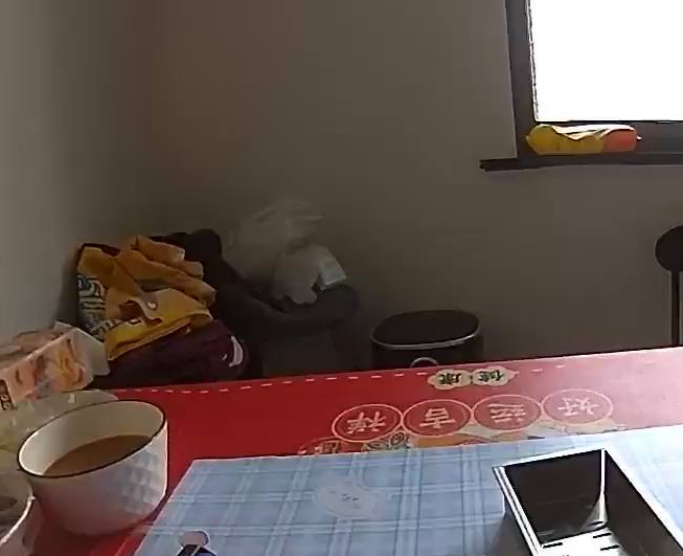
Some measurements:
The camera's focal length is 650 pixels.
Q1. Tell me the distance from the viewpoint to the empty metal tray near (571, 493). [centimetres] A rough figure will do.
A1. 46 cm

Q2. Is the surface at (374, 58) nearer to the point the photo was taken from than the surface at (78, 349)? (yes/no)
A2. No

Q3. I need to know which of the surface at (640, 124) and the surface at (255, 424) is farther from the camera.
A3. The surface at (640, 124)

Q4. For this image, is the surface at (563, 70) less than 100 cm away from the camera? (yes/no)
A4. No

Q5. Give the depth of the surface at (585, 206) relative to the camera. [centimetres] A rough figure will do.
A5. 139 cm

Q6. Estimate how far from the lens the surface at (657, 31) is. [centimetres] A rough figure will do.
A6. 141 cm

